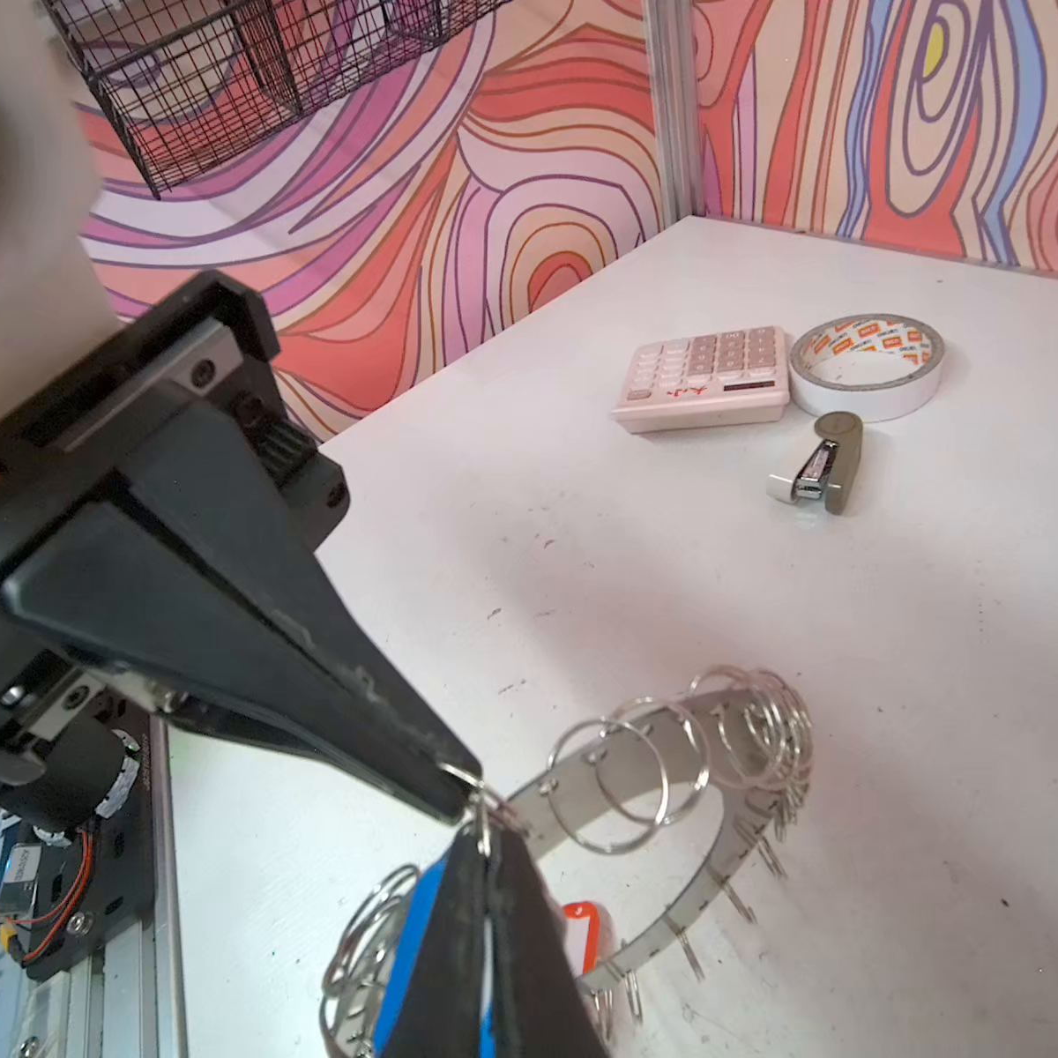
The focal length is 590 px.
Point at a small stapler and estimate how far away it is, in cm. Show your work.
Location: (815, 475)
Endpoints: (806, 499), (827, 413)
Apparent span = √((827 − 806)² + (499 − 413)²) = 89 px
True span ≈ 5.7 cm
Depth = focal length × true span / apparent span = 590 × 5.7 / 89 = 37.8 cm
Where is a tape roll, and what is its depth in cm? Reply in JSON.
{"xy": [868, 361], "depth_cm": 43.7}
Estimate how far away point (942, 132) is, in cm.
48.6
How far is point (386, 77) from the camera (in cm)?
55.6
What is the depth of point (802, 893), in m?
0.240
